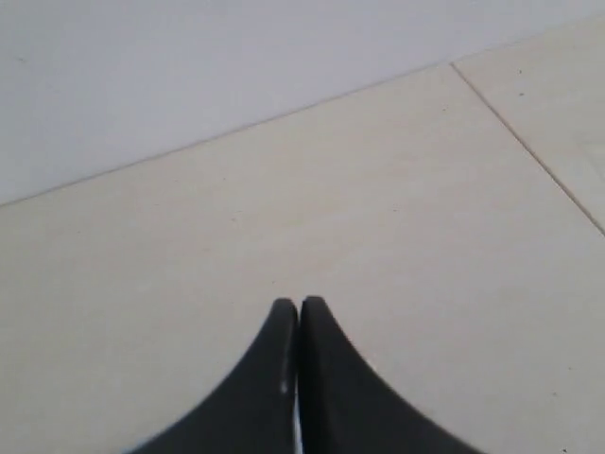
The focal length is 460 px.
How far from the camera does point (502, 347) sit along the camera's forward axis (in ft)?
1.044

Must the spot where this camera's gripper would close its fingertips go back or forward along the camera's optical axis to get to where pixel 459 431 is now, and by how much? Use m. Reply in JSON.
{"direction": "forward", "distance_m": 0.172}

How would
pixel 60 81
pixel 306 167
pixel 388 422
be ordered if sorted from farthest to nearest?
1. pixel 306 167
2. pixel 60 81
3. pixel 388 422

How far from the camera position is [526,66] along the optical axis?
1.539 feet

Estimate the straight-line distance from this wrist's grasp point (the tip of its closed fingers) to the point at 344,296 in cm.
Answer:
22.9

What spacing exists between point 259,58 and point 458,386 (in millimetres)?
280

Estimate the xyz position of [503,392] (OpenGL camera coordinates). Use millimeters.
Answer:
(130, -120, -303)

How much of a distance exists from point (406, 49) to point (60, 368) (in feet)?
1.253

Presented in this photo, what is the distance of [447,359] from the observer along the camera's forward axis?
316mm

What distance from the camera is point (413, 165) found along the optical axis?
40.7 cm

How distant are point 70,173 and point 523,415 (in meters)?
0.388

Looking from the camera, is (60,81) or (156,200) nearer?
(60,81)

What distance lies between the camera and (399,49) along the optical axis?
0.428m

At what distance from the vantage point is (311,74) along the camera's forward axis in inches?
16.13

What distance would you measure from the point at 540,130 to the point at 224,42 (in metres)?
0.286

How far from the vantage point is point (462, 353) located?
31.8 cm

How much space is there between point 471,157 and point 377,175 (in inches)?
3.29

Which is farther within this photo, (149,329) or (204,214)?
(204,214)

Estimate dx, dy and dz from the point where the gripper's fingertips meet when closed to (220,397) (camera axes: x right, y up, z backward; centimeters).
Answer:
(-1.2, 0.2, 4.7)

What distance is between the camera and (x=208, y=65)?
1.187 feet

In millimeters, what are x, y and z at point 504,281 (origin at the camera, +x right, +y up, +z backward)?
(149, -55, -344)

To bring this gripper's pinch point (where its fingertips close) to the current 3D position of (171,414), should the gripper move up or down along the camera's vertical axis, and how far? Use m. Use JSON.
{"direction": "down", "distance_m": 0.103}

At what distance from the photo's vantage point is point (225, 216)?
0.390m

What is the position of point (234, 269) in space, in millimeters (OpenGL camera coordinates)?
(-51, -48, -361)

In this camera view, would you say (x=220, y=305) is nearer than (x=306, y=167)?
Yes

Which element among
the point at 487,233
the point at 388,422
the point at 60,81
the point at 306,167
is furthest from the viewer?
the point at 306,167

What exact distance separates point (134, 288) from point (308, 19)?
0.806ft
